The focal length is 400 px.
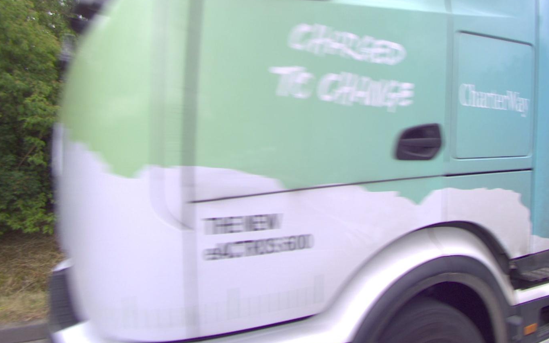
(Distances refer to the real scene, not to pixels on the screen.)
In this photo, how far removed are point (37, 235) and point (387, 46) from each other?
6.17 metres

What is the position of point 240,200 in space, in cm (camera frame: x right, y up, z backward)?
(-17, -15, -208)

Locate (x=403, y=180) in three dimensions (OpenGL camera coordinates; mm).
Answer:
(542, -35, -1619)

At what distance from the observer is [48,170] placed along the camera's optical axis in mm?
5911

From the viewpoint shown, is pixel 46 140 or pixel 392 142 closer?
pixel 392 142

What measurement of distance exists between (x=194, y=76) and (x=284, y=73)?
4.95ft

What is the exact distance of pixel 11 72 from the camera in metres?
5.46

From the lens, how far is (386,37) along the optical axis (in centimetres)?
156

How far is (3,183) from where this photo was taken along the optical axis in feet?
18.8

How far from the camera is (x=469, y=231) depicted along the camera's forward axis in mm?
1827

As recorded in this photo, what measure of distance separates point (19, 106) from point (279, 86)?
16.6 feet

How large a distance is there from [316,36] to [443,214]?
934 mm

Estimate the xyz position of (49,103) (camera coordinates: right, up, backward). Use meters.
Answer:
(-3.07, 0.90, -5.73)

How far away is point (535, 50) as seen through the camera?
2046 mm

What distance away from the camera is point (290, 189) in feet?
5.63

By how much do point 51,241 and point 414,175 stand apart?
19.7 ft

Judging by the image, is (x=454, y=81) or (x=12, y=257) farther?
(x=12, y=257)

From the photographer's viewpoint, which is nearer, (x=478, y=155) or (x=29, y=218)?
(x=478, y=155)

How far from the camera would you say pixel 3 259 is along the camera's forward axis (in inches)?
219

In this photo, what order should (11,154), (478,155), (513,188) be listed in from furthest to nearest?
(11,154), (513,188), (478,155)

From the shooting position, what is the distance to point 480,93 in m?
1.81

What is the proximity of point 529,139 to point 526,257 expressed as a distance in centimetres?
62

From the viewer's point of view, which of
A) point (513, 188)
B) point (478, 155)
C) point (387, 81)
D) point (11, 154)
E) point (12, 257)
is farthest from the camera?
point (11, 154)
